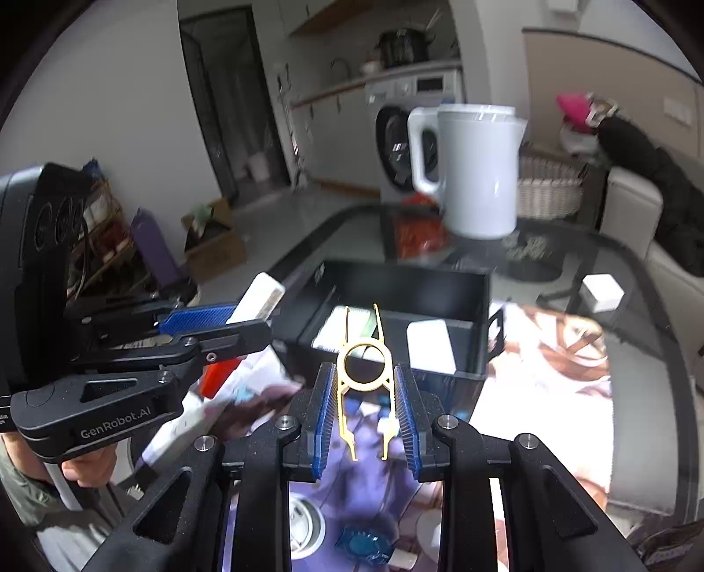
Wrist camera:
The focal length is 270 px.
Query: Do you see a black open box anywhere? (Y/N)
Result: Y
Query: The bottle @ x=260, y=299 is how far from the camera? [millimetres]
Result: 142 millimetres
